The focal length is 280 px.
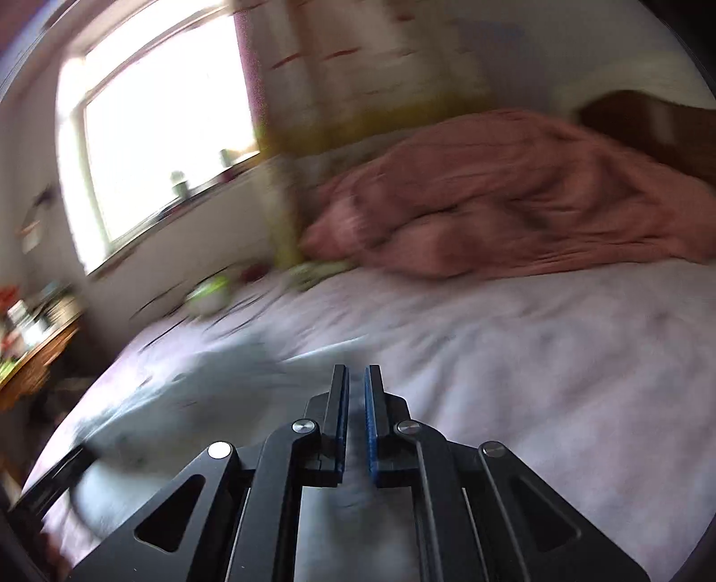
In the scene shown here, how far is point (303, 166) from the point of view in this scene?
707 millimetres

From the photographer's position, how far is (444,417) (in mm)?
208

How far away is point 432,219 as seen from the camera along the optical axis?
461mm

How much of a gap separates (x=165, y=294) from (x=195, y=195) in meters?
0.384

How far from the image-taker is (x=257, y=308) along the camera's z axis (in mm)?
601

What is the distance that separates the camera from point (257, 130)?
59.6cm

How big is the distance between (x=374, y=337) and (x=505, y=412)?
0.198m

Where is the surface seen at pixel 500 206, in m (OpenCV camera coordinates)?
(0.258, -0.174, 0.430)

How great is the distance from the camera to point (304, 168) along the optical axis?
710 mm

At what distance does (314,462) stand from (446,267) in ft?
1.309

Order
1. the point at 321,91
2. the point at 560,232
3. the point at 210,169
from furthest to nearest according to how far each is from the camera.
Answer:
the point at 210,169, the point at 321,91, the point at 560,232

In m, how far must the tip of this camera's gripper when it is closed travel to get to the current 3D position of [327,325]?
0.309

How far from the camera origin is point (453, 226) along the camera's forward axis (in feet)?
1.422

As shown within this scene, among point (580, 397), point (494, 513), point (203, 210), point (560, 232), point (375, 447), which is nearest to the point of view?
point (494, 513)

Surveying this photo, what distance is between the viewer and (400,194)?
0.473 metres

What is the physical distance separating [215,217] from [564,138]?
100.8 centimetres

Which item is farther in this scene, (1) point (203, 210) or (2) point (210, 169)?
(2) point (210, 169)

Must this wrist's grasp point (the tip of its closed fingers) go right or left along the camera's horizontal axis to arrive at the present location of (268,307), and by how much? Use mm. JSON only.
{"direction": "left", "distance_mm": 199}

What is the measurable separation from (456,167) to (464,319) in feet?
1.078

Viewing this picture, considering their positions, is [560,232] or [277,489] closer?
[277,489]

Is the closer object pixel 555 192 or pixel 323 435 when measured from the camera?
pixel 323 435

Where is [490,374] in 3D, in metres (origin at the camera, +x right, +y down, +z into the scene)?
(0.125, 0.067, 0.232)

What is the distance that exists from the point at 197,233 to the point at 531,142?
994mm

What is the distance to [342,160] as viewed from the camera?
0.765 metres

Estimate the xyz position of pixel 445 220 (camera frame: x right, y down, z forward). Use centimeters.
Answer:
(15.1, -14.2, 44.6)

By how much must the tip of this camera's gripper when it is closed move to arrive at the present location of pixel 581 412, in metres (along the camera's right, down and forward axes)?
(0.179, 0.052, 0.024)

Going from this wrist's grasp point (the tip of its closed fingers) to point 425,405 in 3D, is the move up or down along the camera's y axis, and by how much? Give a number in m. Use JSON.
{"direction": "down", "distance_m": 0.054}
